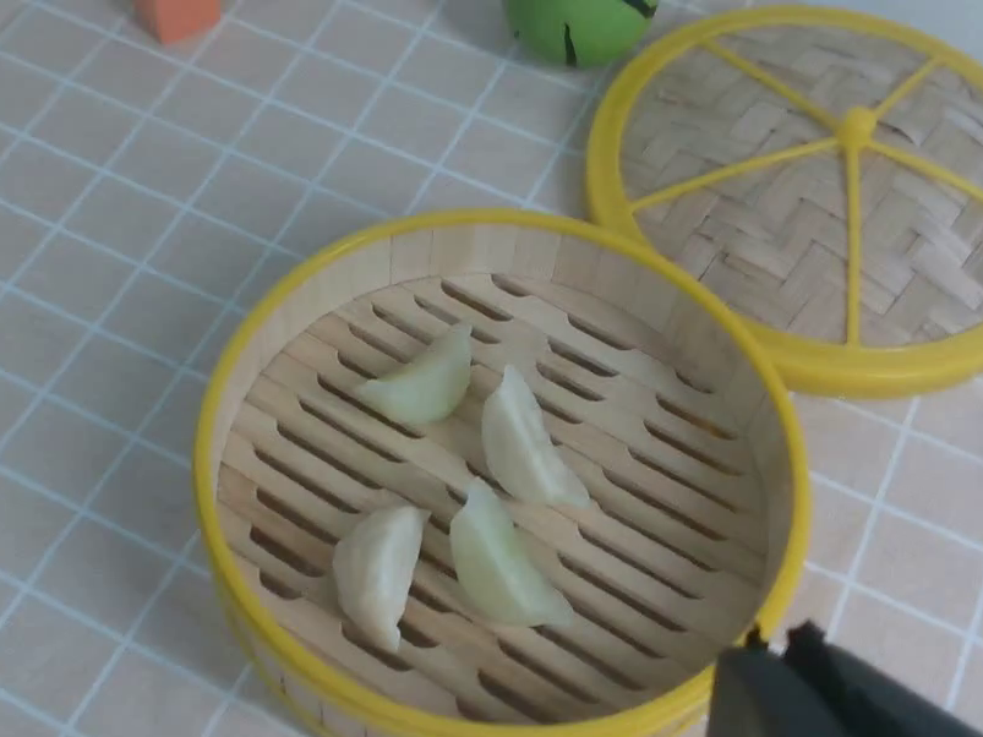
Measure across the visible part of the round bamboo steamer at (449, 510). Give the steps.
Real size ≈ 21.7 cm
Edges: (212, 567), (798, 427)
Apparent size = √((798 - 212)² + (567 - 427)²) = 602 px
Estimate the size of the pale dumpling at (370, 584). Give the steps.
Real size ≈ 4.7 cm
Edges: (360, 630), (387, 508)
Apparent size = √((387 - 360)² + (630 - 508)²) = 125 px
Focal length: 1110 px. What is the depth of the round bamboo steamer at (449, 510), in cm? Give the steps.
Depth = focal length × real size / apparent size = 1110 × 21.7 / 602 = 40.0 cm
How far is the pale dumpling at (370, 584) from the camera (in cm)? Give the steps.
Depth = focal length × real size / apparent size = 1110 × 4.7 / 125 = 41.7 cm
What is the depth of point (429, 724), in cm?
35.3
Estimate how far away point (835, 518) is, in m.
0.46
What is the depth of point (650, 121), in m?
0.51
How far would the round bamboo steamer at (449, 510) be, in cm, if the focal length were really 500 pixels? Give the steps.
Depth = focal length × real size / apparent size = 500 × 21.7 / 602 = 18.0 cm
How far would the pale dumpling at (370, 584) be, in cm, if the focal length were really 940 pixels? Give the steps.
Depth = focal length × real size / apparent size = 940 × 4.7 / 125 = 35.3 cm
